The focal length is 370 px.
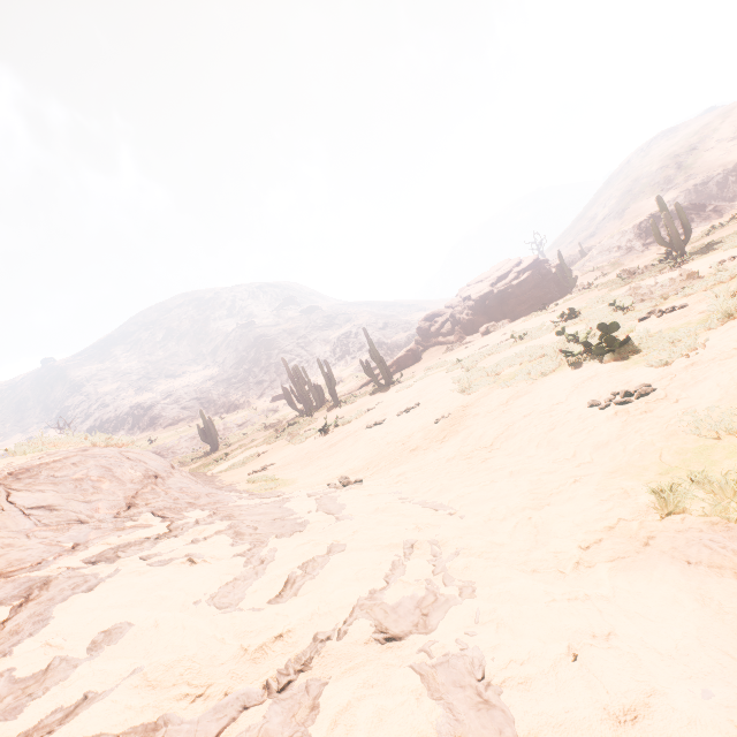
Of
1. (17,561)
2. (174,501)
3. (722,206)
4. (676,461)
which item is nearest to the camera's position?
(17,561)

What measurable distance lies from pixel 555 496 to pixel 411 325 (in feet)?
218

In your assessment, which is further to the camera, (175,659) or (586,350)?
(586,350)

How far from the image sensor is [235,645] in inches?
57.0

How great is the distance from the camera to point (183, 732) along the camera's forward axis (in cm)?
110

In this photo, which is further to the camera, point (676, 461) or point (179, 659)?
point (676, 461)

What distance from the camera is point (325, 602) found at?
175 cm

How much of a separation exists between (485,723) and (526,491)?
231cm

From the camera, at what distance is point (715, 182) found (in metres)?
49.4

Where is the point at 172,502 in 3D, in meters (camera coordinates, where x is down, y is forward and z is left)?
(1.41, 3.87, 2.06)

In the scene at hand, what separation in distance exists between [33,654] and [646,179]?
85.7 meters

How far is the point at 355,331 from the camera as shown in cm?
6788

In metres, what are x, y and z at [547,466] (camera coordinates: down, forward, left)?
(0.96, 3.58, -1.74)

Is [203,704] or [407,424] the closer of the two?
[203,704]

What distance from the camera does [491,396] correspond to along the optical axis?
7633 mm

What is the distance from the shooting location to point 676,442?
306 cm

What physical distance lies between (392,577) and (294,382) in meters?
32.7

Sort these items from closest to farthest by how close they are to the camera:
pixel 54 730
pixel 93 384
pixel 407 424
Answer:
pixel 54 730 → pixel 407 424 → pixel 93 384

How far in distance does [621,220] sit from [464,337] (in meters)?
52.1

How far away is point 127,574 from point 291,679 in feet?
4.75

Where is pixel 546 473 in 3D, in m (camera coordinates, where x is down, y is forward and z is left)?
(0.98, 3.43, -1.66)

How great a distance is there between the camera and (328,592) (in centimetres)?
184

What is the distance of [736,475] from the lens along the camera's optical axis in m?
2.20
